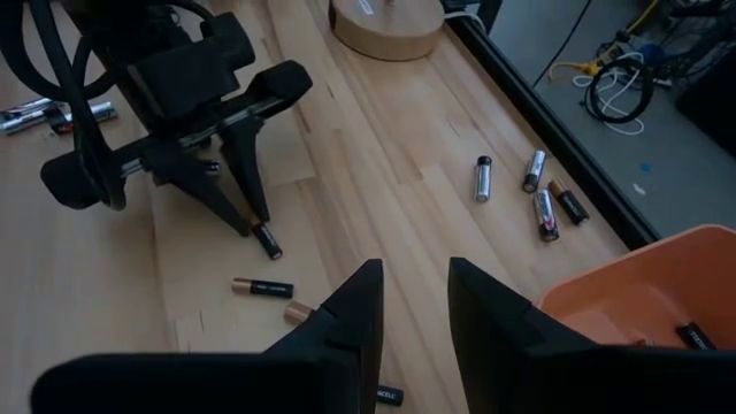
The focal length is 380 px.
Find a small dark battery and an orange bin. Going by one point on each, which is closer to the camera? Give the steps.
Small dark battery: pixel (564, 194), depth ≈ 35.5 cm
Orange bin: pixel (665, 288), depth ≈ 31.3 cm
Comparison: 31.3 < 35.5
Answer: orange bin
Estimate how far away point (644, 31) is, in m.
2.307
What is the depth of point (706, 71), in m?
1.853
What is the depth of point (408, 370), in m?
0.258
